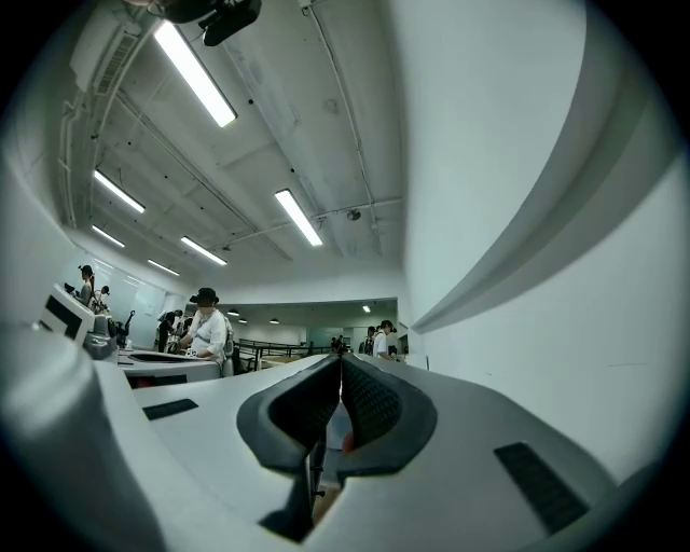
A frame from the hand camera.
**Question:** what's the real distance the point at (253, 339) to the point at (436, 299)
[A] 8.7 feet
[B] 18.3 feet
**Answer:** B

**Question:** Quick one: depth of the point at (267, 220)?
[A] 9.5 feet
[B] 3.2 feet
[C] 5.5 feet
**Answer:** A

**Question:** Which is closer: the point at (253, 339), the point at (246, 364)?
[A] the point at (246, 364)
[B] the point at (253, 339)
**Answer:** A

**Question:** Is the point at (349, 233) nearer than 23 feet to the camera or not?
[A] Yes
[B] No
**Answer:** A

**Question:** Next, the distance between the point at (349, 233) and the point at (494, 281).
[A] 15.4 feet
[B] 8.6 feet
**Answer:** B

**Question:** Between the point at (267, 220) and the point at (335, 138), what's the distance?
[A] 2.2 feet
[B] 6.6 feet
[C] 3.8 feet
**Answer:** B

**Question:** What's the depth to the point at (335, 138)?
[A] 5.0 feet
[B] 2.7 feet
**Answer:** A

